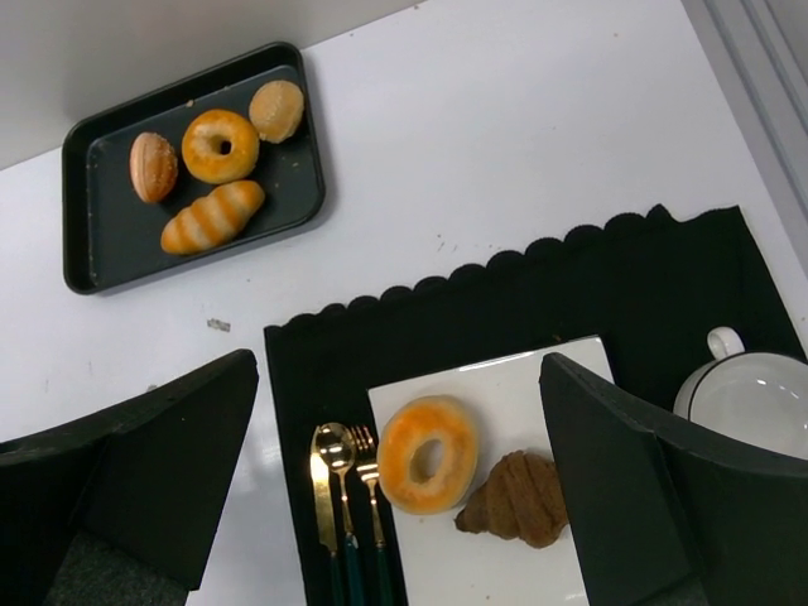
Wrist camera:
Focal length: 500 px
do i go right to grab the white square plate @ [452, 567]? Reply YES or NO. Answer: YES
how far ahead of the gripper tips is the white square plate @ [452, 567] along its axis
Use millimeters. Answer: 13
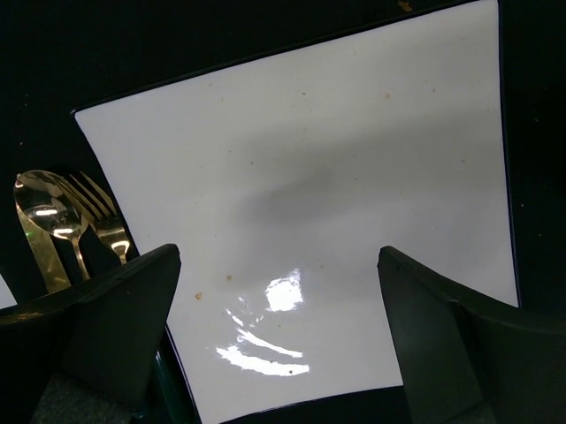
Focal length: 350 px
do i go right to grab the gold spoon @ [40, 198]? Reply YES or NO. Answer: NO
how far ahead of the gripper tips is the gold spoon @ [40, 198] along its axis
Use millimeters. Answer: 47
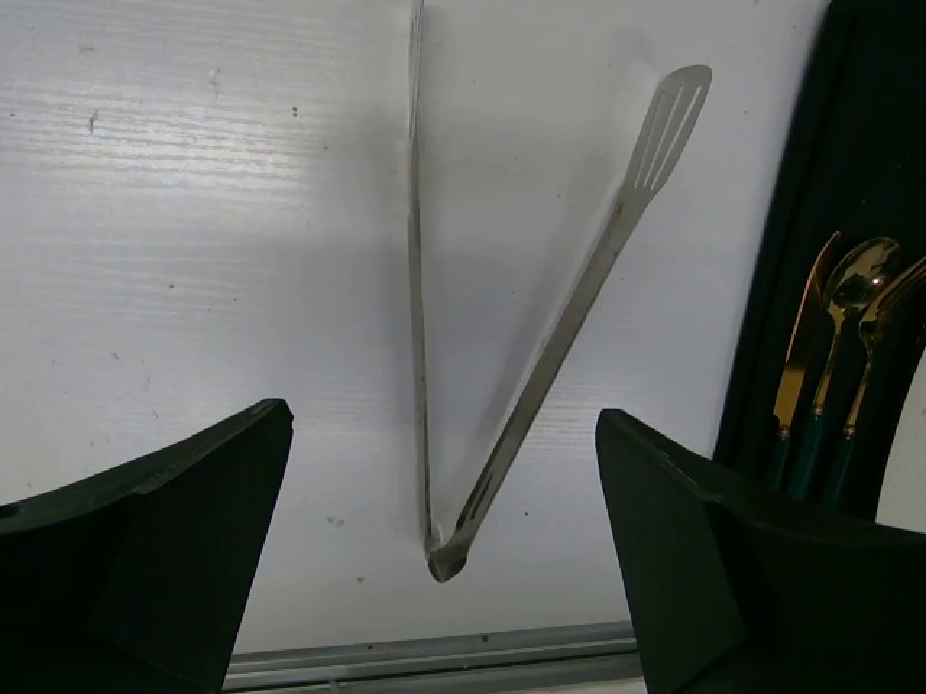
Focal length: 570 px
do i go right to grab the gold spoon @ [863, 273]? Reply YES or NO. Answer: YES
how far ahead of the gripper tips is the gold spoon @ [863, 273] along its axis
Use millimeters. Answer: 146
